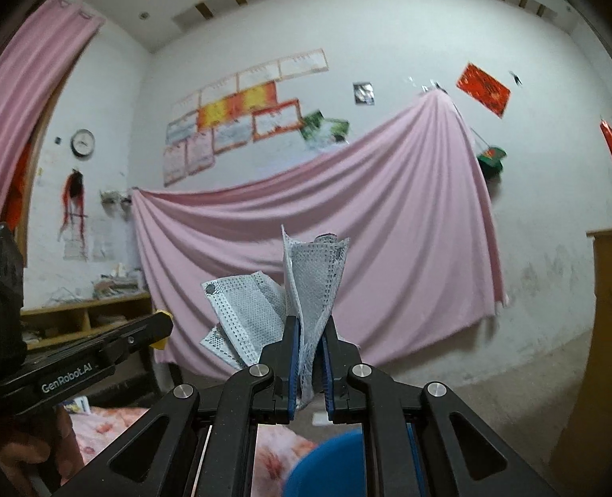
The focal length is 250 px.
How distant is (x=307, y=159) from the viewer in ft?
3.717

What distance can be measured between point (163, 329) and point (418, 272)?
0.968 meters

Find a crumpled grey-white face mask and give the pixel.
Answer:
(306, 288)

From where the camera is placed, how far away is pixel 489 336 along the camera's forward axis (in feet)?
2.900

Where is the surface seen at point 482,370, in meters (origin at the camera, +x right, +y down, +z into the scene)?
(0.889, 0.598, 0.877)

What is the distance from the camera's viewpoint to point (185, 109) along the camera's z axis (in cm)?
133.8

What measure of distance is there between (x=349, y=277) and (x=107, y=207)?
1.588m

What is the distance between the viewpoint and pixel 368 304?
3.192 ft

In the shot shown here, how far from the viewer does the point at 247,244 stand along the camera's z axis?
44.34 inches

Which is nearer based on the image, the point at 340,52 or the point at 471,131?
the point at 471,131

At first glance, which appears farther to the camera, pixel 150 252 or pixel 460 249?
pixel 150 252

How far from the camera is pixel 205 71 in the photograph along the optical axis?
1.331 meters

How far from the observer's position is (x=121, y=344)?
0.102m

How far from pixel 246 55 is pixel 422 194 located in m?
1.459

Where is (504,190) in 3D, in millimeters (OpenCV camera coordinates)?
(991, -304, 900)

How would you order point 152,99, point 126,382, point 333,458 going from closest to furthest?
point 333,458
point 126,382
point 152,99

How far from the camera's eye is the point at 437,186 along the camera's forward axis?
3.070 feet

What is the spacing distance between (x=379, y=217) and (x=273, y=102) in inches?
34.14
